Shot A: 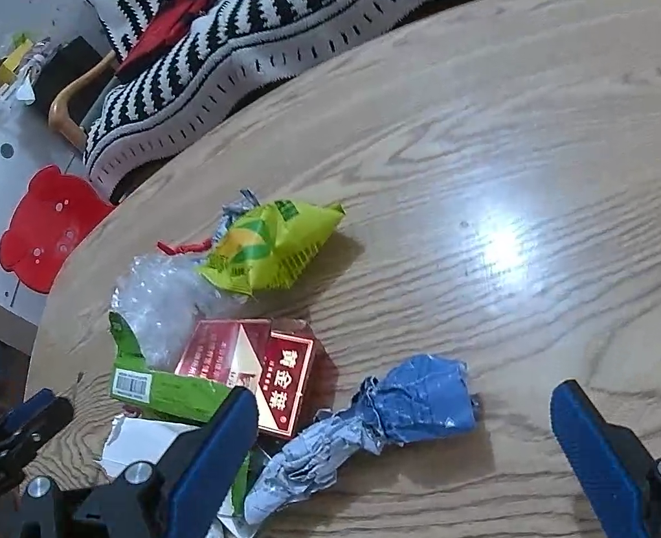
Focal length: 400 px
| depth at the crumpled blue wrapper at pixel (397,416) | 0.15m |
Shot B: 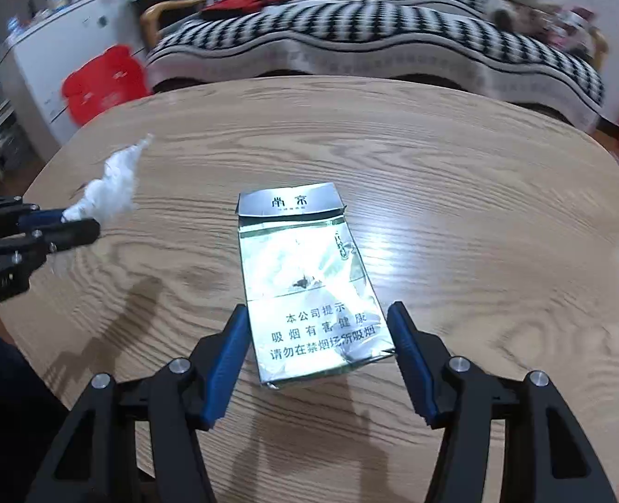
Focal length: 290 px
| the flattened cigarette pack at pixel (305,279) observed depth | 0.13m |
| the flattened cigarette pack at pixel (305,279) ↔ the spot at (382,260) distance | 0.10m |
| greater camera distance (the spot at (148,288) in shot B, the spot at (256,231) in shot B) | the spot at (148,288) in shot B |
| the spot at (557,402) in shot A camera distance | 0.10m |
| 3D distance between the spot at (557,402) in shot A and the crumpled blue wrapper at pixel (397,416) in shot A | 0.07m |
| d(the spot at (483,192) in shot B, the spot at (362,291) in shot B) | 0.20m |
